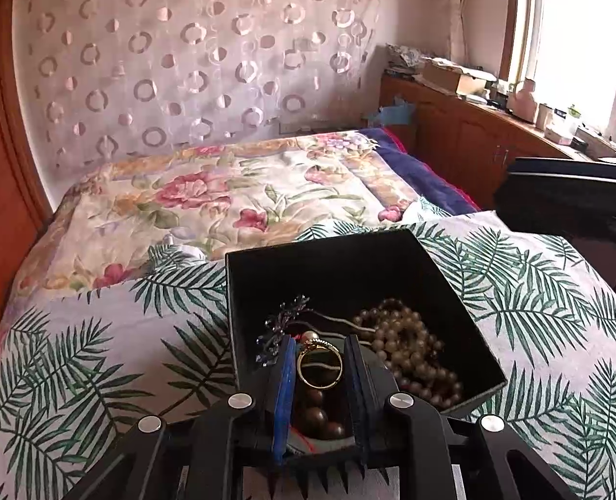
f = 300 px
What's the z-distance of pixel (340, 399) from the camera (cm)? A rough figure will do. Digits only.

15

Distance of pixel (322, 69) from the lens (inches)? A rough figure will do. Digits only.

67

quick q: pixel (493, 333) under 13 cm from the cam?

No

